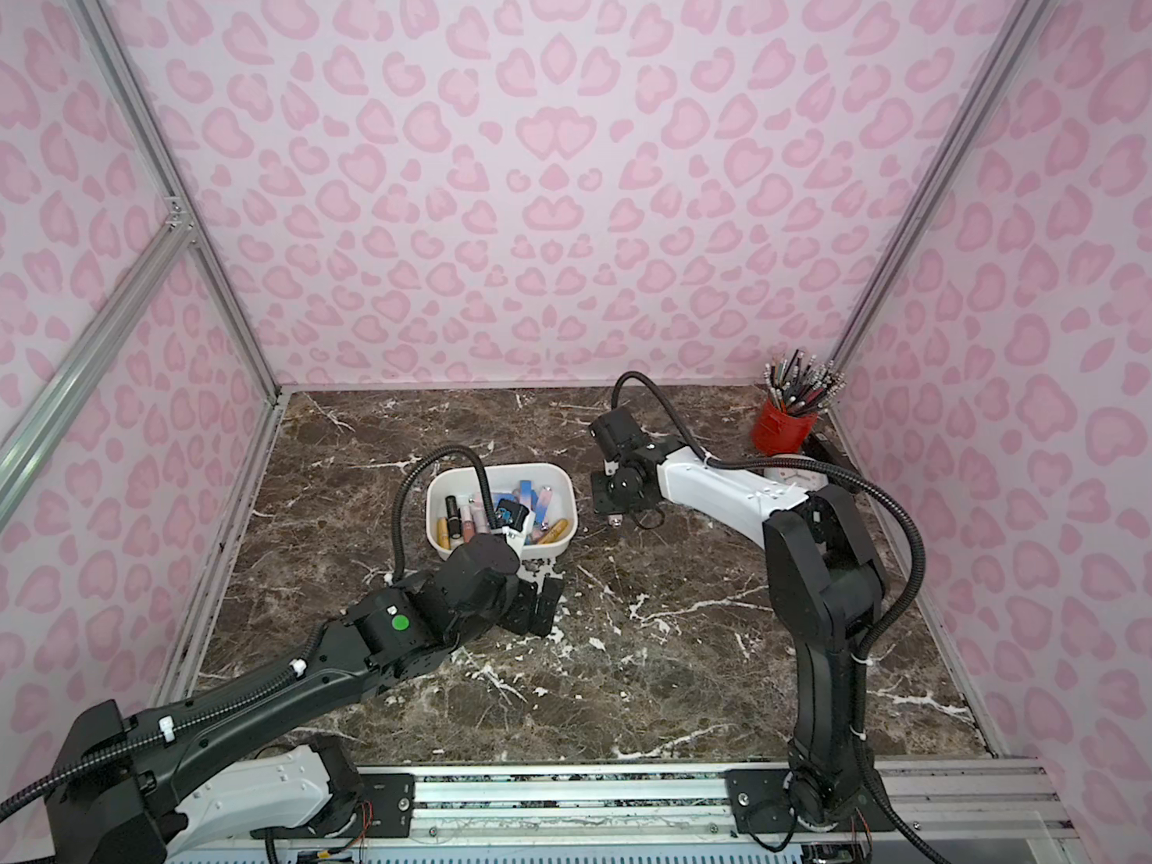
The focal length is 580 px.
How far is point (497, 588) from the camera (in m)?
0.570
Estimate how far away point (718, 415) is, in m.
1.190
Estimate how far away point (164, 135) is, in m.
0.881
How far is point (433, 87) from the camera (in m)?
0.847
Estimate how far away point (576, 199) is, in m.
0.976
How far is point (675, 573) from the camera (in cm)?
96.3
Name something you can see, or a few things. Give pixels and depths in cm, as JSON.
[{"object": "aluminium base rail", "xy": [928, 804], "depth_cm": 76.1}, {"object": "bundle of pens", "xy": [798, 385], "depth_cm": 104.7}, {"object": "red pen holder cup", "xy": [775, 432], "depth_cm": 105.5}]
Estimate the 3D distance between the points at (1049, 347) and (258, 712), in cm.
100.9
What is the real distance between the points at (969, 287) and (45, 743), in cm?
140.6
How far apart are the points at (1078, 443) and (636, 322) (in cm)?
67.5
